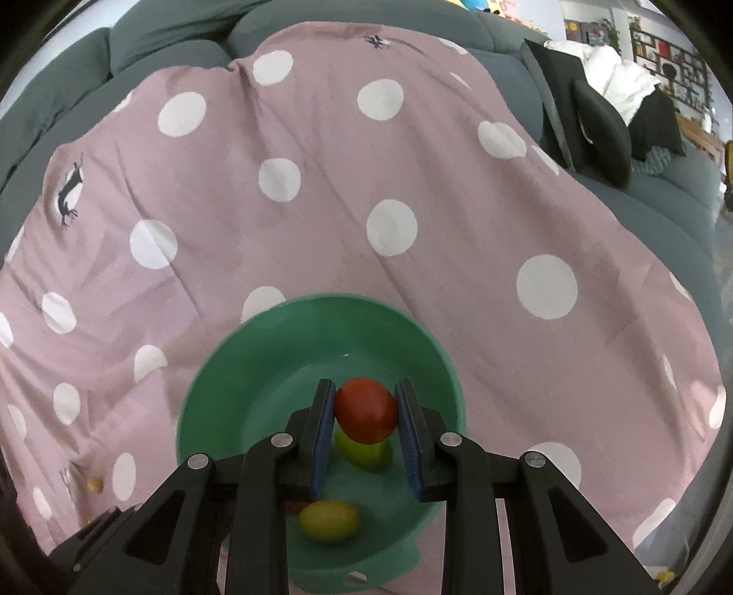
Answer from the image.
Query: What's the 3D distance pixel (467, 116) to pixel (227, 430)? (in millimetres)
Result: 443mm
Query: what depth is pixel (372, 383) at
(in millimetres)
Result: 114mm
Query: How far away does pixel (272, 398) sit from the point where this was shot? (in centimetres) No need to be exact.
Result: 25cm
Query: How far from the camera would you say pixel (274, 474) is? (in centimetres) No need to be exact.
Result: 6cm
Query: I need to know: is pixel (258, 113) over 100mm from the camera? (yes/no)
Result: yes
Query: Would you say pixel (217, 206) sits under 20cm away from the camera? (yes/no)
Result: no
